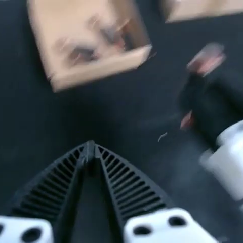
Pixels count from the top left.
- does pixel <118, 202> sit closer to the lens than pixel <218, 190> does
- Yes
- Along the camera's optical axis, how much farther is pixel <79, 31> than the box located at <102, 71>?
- 2.3 inches
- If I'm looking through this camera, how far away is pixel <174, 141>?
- 14.2 inches
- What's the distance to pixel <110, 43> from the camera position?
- 16.4 inches
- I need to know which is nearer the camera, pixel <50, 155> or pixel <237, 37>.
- Pixel <50, 155>
